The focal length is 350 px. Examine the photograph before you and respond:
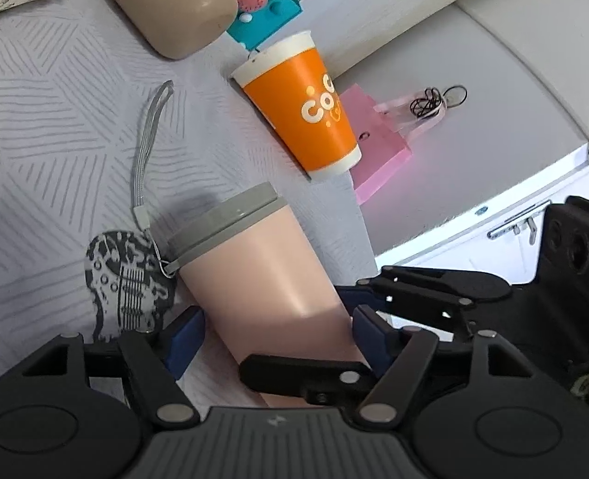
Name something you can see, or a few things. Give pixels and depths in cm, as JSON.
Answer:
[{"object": "pink cup", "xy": [265, 280], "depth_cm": 14.2}, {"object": "grey patterned tablecloth", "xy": [1, 141], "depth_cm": 10.6}, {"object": "orange cup", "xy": [302, 108], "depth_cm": 29.6}, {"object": "grey lid", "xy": [223, 223], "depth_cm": 13.9}, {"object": "grey strap", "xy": [147, 130], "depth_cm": 18.8}, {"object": "beige cup", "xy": [173, 6], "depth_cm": 18.9}]

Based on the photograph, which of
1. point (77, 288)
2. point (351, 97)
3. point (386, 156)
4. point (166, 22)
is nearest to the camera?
point (77, 288)

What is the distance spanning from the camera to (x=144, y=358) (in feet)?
0.266

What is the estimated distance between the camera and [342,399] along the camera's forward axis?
120 mm

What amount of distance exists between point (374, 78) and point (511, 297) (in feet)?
3.522

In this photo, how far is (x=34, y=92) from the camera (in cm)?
12.8

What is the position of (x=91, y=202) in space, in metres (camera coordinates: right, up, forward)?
(-0.093, 0.017, 0.139)

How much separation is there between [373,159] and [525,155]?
1.332 ft

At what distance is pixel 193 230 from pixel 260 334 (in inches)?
2.08

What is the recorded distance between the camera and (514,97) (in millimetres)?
740

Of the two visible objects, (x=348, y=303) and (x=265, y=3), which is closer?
(x=348, y=303)

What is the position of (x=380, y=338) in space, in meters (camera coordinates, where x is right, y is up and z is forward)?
(0.032, -0.037, 0.123)

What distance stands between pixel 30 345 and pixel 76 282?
0.035 meters

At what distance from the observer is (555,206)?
0.154 metres

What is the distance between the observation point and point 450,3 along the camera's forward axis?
0.888 meters

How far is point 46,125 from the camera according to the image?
0.130 metres

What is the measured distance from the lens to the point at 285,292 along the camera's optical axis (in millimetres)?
145
